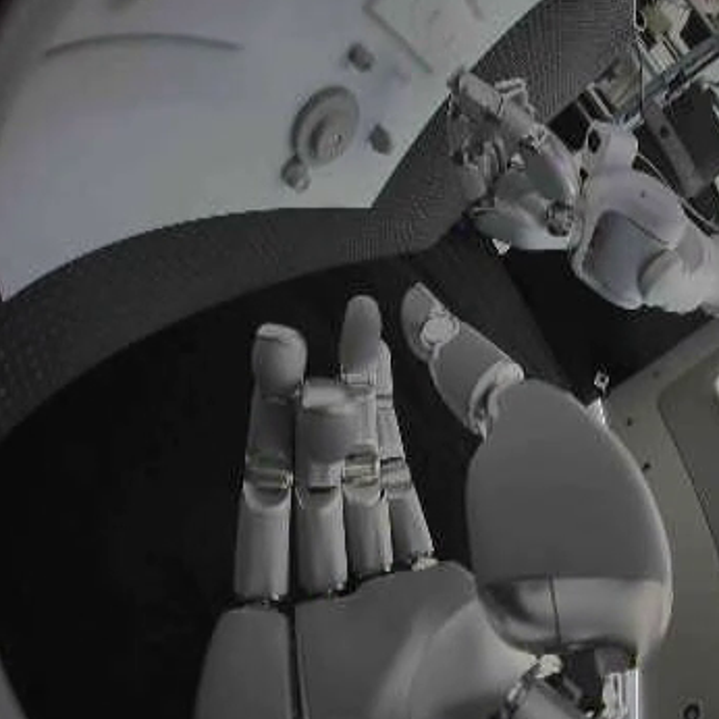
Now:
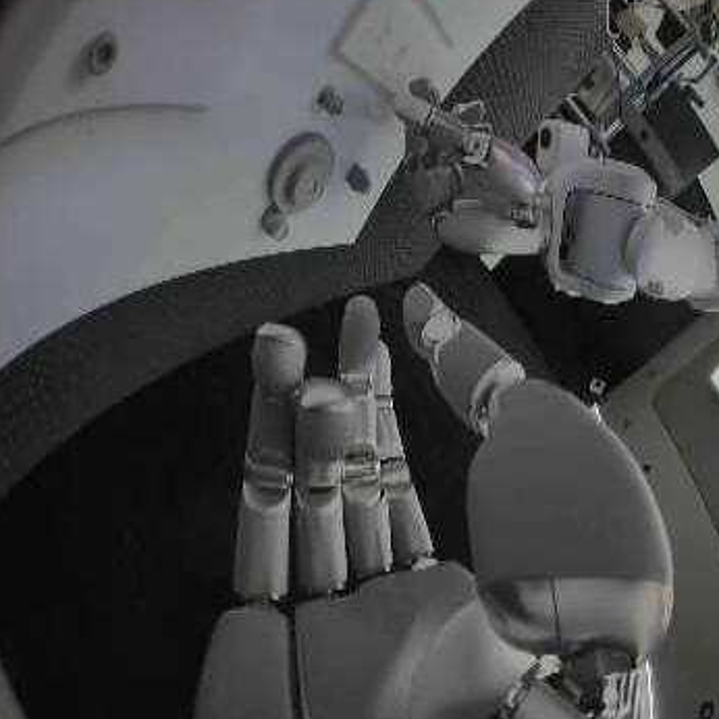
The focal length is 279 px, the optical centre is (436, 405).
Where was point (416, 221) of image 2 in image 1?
[434, 192]
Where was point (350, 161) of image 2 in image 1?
[373, 120]
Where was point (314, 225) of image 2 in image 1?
[334, 182]
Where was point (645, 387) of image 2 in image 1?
[649, 386]
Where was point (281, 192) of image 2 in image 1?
[305, 143]
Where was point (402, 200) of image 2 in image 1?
[420, 169]
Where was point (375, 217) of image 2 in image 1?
[393, 182]
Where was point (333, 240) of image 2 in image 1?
[351, 201]
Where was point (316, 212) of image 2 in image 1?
[337, 169]
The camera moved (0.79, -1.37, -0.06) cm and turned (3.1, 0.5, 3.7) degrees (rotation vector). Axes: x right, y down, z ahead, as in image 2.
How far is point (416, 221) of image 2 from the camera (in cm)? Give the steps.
In image 1: (434, 192)
Lens distortion: too large to triangulate
Depth by eye ≈ 48.0 cm
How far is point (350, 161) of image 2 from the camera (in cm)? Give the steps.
In image 1: (373, 120)
Lens distortion: too large to triangulate
Depth by eye ≈ 22.5 cm
